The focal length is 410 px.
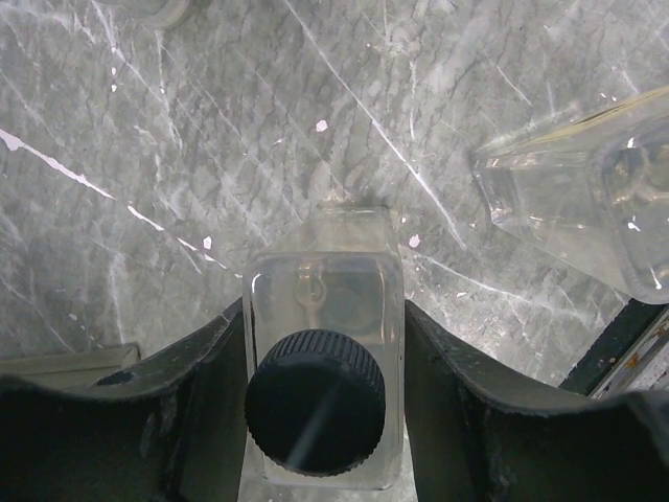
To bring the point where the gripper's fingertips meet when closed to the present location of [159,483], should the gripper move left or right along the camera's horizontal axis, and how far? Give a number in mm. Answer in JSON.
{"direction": "left", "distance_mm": 30}

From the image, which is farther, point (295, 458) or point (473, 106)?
point (473, 106)

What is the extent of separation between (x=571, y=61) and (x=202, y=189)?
9.52 inches

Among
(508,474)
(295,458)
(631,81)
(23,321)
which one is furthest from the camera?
(23,321)

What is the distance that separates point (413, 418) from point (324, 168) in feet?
0.592

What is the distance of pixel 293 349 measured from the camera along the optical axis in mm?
101

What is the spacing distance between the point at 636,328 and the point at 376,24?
25.5 centimetres

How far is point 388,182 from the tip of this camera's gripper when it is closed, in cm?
13.4

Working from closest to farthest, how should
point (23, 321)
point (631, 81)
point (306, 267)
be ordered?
point (306, 267) < point (631, 81) < point (23, 321)

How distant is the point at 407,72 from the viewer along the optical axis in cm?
24.8

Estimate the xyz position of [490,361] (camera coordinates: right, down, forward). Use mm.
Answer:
(36, 24, 92)

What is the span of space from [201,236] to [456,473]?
24.3cm

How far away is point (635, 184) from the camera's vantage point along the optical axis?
0.316ft

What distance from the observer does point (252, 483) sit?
32.0cm

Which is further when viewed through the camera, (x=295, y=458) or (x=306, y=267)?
(x=306, y=267)

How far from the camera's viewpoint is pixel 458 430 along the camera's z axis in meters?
0.081

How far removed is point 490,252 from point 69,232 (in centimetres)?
29.9

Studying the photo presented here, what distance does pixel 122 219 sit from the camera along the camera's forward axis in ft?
0.960

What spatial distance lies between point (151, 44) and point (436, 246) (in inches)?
9.01

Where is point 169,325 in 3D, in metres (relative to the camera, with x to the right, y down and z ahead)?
(-0.122, 0.053, 0.303)

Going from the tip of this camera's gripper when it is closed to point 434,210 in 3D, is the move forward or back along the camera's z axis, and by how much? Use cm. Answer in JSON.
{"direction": "forward", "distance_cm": 11.2}

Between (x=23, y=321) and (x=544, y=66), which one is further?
(x=23, y=321)

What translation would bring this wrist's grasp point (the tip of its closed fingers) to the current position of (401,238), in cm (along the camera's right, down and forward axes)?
(4.3, -2.8, 11.8)

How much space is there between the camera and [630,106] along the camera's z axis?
235mm

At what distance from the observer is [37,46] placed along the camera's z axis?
0.277 m

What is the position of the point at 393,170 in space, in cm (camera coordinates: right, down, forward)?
(3.8, -5.3, 26.0)

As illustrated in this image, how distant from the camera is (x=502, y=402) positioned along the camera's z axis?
65 mm
